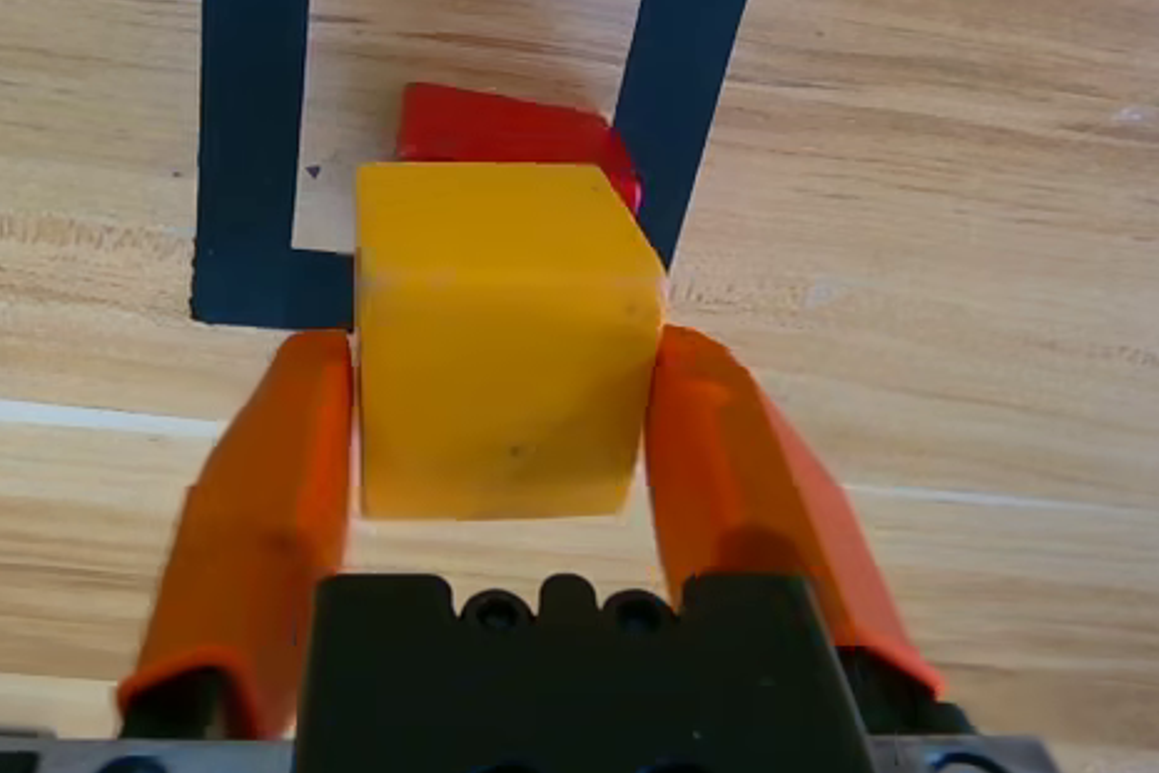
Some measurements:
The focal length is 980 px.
width check, the yellow cube at x=494, y=340 vs 58 mm: is it wider
Yes or no? -> No
Which is the more faraway one, the yellow cube at x=494, y=340 or the red cube at x=507, y=133? -> red cube
From the red cube at x=507, y=133, how far is the yellow cube at x=494, y=340 (mm)? Just the number. -> 66
